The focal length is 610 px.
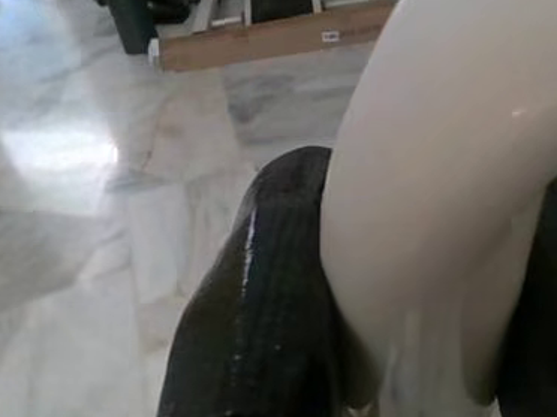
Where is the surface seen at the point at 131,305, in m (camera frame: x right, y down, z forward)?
(-0.267, 0.176, 1.132)

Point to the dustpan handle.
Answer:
(500, 111)

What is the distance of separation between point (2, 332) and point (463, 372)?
3.985 ft

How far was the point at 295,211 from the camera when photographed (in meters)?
0.07

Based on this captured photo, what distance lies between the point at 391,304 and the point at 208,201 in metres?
1.27

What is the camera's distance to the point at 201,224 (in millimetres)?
1261

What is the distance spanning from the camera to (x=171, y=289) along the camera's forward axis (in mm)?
1143

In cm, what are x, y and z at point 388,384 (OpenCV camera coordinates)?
(1.2, 2.0, 6.7)

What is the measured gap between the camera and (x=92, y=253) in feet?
4.13

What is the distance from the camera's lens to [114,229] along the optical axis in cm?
130.2

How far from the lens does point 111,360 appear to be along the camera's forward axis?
104.9cm

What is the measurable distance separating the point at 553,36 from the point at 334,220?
2.9cm

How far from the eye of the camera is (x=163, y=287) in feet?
3.77

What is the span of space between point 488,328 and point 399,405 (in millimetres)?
15

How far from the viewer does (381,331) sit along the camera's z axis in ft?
0.20
